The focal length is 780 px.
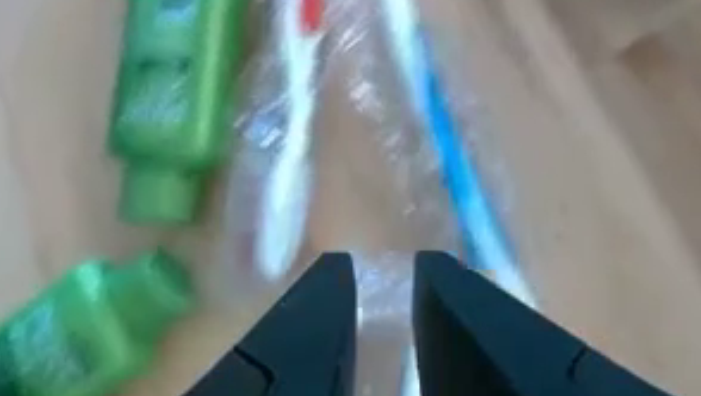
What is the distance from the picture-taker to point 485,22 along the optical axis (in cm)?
21.2

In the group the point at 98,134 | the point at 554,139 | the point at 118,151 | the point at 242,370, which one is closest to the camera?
the point at 242,370

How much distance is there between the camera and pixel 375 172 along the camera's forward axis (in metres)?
0.216

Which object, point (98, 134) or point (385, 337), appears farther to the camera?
point (98, 134)

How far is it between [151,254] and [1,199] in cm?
8.2

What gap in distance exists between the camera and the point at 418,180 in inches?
8.32

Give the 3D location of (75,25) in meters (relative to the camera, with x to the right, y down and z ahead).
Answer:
(-0.097, -0.061, 0.265)

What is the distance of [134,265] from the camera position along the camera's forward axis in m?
0.218

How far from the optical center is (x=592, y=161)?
19.7 centimetres

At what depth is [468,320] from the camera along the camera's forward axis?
0.083 metres

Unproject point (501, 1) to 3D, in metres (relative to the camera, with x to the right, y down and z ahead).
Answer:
(0.041, -0.054, 0.211)

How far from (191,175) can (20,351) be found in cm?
7.0

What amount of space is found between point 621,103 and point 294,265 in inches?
3.78

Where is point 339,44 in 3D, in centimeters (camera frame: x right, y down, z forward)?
(-0.3, -4.5, 22.2)

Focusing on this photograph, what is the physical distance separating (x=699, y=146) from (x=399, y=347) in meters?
0.089

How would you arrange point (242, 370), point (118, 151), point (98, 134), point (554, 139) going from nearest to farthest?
point (242, 370) < point (554, 139) < point (118, 151) < point (98, 134)

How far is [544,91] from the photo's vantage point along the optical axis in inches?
8.02

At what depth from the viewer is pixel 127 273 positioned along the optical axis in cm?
21.8

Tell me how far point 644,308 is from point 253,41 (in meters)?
0.130

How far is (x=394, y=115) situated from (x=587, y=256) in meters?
0.063

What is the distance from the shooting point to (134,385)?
23.3 cm

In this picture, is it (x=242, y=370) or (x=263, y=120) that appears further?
(x=263, y=120)

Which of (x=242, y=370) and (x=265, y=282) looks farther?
(x=265, y=282)
